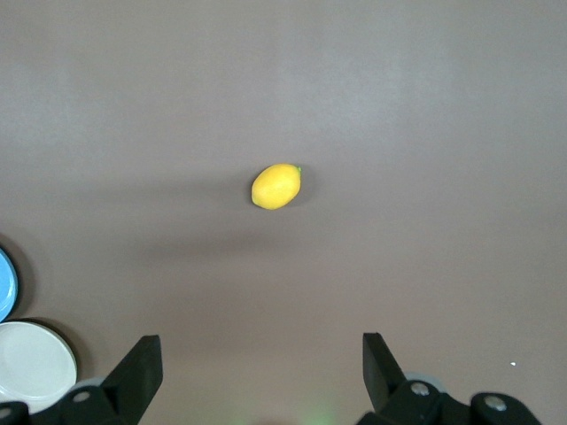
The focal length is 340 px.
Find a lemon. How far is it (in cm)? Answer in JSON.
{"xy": [276, 186], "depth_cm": 53.3}
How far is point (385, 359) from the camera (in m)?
0.124
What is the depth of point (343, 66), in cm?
53.8
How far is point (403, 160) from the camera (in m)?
0.568
